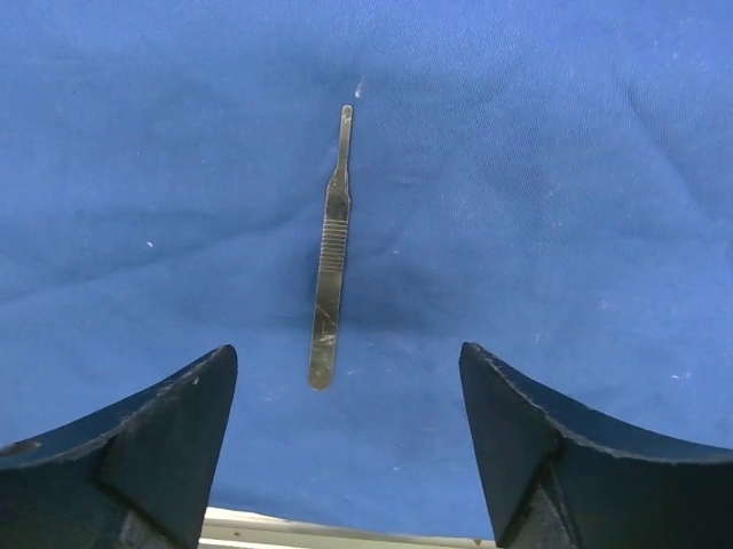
Left or right: where is the blue cloth at (543, 143) relative to the jaws?

Relative to the end effector, the blue cloth at (543, 143) falls on the right.

